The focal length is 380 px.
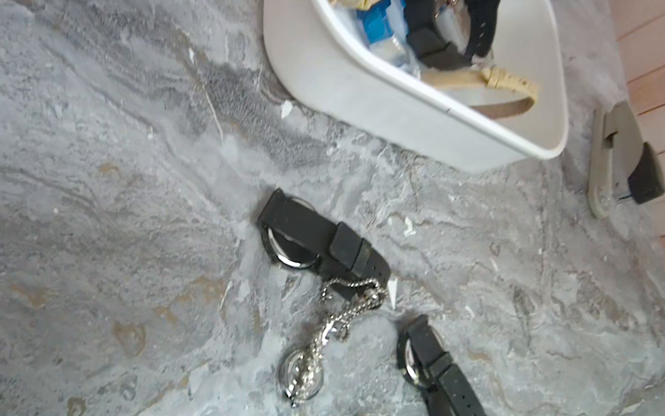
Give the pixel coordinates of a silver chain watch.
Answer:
(307, 372)

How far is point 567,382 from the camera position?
363 mm

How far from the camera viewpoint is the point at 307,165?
0.25 meters

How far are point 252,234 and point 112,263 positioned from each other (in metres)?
0.07

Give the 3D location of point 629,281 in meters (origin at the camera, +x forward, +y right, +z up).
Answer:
(0.499, 0.352, -0.086)

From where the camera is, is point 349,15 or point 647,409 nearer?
point 349,15

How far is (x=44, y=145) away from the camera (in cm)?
15.9

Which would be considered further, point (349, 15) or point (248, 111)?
point (349, 15)

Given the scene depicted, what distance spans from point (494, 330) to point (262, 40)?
0.873 ft

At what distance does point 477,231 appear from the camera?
33.6cm

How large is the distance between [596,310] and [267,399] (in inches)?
15.48

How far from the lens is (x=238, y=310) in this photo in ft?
0.63

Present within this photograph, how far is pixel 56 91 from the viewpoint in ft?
0.55

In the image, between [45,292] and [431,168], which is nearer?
[45,292]

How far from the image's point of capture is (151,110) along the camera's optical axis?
7.60 inches

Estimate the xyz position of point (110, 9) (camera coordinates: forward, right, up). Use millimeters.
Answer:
(195, -113, 93)

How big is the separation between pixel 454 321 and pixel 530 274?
118 mm

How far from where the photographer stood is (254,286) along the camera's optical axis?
201mm
